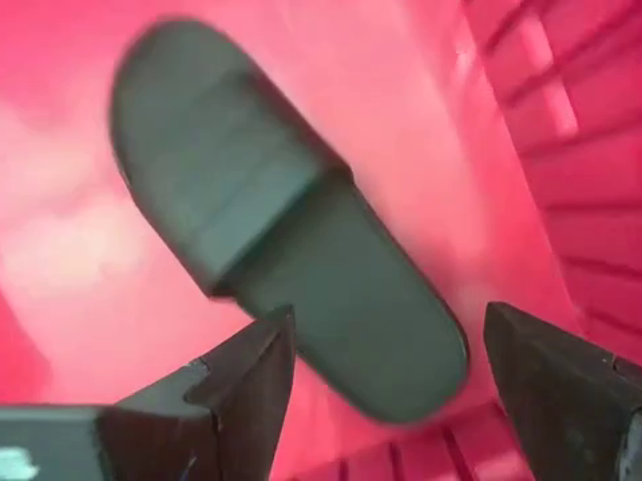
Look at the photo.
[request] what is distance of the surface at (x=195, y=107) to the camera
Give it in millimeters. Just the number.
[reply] 223
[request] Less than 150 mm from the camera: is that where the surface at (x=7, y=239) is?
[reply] no
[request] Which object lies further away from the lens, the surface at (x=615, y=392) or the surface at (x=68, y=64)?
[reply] surface at (x=68, y=64)
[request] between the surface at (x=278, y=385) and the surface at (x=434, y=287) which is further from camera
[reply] surface at (x=434, y=287)
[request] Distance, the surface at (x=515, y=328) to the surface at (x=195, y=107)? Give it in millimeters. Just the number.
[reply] 190
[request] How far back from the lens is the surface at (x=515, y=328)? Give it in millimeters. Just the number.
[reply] 87
